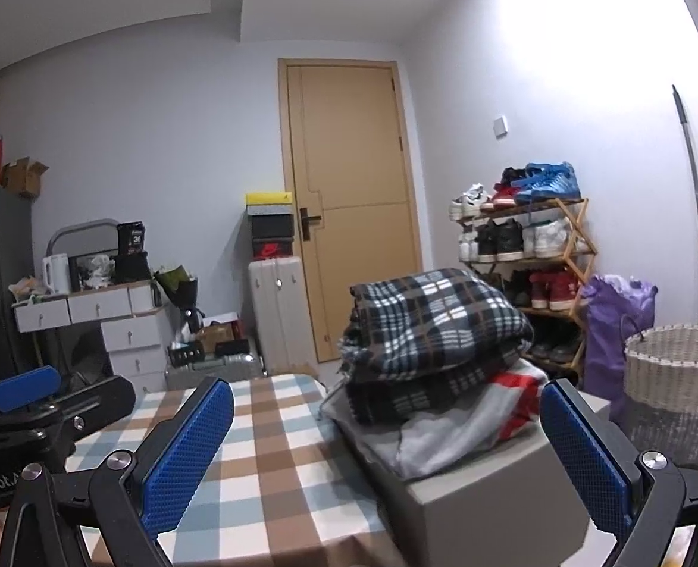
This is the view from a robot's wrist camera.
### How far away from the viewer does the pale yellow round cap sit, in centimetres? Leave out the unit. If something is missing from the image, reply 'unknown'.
unknown

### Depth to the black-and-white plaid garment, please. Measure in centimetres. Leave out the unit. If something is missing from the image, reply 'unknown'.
44

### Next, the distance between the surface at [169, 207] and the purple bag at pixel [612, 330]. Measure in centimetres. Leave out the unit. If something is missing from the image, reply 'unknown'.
228

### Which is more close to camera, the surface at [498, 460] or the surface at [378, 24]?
surface at [498, 460]

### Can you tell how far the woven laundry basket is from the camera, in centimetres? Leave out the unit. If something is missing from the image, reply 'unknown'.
51

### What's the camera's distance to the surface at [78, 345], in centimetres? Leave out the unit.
168

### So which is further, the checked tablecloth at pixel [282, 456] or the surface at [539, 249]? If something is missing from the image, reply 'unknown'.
surface at [539, 249]

